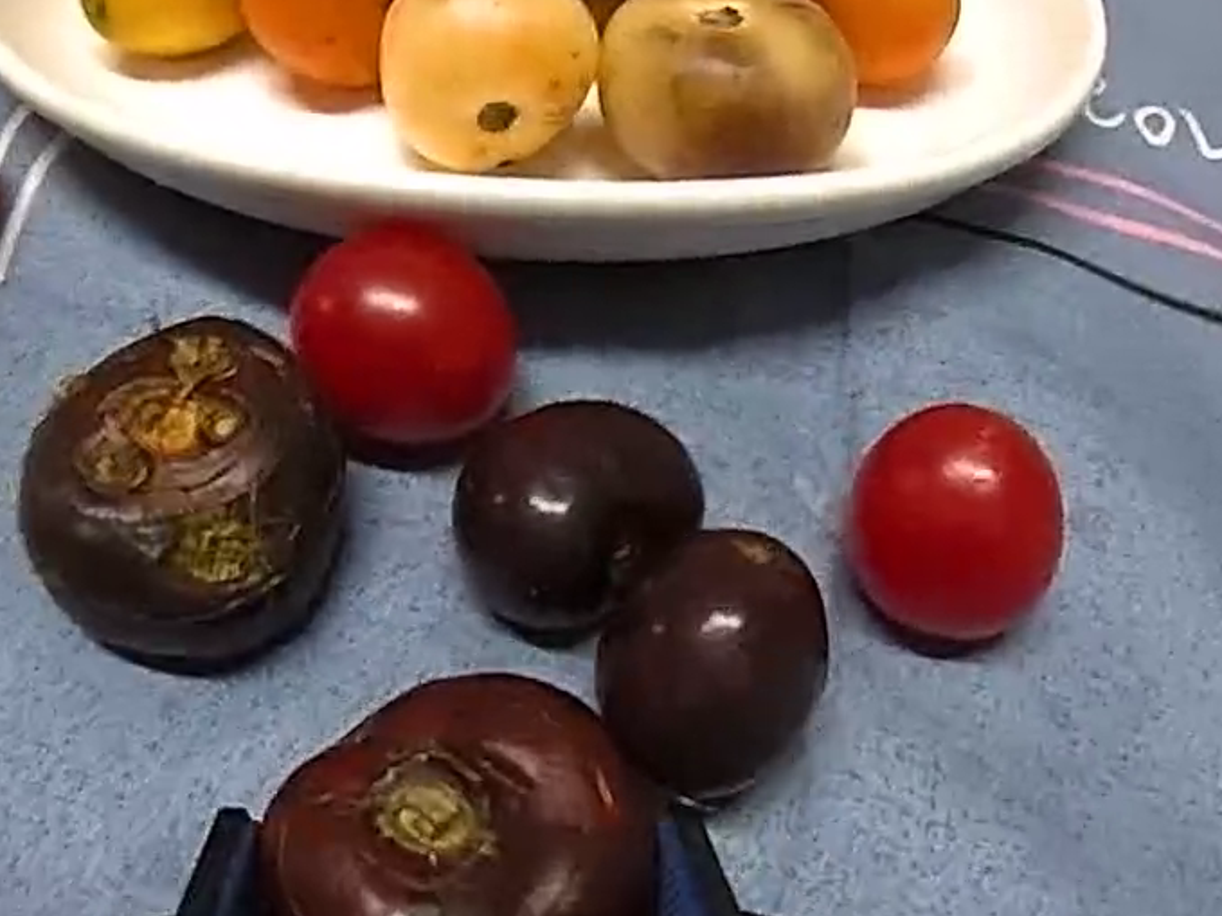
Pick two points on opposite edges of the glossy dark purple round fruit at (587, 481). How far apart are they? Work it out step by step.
True size ≈ 3.1 cm
Opposite edges: (475, 591), (653, 418)
Size in pixels = √((653 - 475)² + (591 - 418)²) = 248 px
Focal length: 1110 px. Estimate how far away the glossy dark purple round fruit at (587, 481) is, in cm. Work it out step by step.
Depth = focal length × true size / size in pixels = 1110 × 3.1 / 248 = 13.9 cm
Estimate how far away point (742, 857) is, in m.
0.13
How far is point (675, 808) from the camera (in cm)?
11.3
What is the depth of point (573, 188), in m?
0.14
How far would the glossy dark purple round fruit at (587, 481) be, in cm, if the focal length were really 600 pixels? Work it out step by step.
Depth = focal length × true size / size in pixels = 600 × 3.1 / 248 = 7.5 cm
